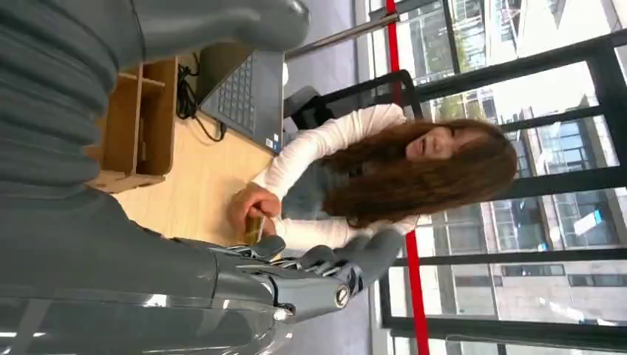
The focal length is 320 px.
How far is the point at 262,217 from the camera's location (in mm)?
612

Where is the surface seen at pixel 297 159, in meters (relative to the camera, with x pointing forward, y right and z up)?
(0.754, -0.038, 0.048)

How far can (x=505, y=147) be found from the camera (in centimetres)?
74.5

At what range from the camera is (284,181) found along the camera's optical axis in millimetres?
711

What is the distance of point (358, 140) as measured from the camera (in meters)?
0.91

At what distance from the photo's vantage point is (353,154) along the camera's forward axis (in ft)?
3.04

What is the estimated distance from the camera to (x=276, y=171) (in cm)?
70.7

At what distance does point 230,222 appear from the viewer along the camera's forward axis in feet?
1.95

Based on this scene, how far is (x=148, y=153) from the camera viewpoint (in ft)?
1.15

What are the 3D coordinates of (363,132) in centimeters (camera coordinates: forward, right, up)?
(90.3, 13.9, 13.2)

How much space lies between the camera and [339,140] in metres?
0.89
